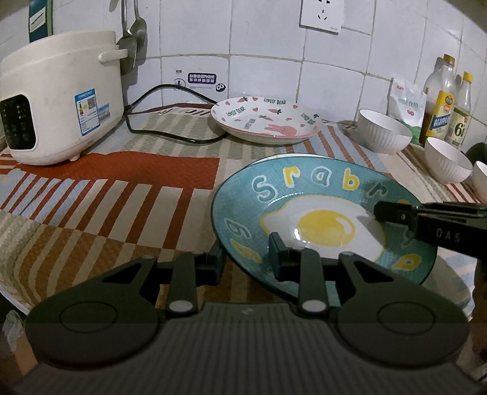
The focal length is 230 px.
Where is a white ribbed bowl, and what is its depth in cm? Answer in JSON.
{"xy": [384, 135], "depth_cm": 32.9}
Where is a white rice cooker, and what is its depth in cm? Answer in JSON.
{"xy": [61, 99], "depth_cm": 22.4}
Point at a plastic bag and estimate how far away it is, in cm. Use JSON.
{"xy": [406, 97], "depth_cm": 41.7}
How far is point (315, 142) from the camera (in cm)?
37.8
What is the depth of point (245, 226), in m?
0.18
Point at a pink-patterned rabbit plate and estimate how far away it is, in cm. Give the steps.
Position in the image: (269, 121)
Opposite edges: (211, 115), (321, 127)
Span in the image = √((321 - 211)² + (127 - 115)²) = 111 px
True span ≈ 19.5 cm
Depth = focal length · true span / span in the image = 230 · 19.5 / 111 = 40.4 cm
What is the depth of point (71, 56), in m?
0.21
